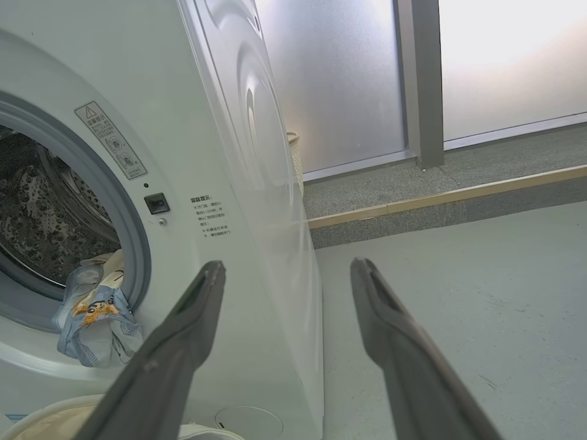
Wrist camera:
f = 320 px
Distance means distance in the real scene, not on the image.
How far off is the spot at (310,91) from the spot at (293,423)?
103.2cm
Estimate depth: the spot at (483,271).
85.0cm
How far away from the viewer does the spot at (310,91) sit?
116.5cm
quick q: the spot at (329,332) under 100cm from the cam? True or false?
true
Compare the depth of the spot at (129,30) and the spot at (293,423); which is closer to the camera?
the spot at (129,30)
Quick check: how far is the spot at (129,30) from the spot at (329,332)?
71.2cm
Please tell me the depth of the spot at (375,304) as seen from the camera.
8.9cm
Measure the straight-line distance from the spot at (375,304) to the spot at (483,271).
90.5cm
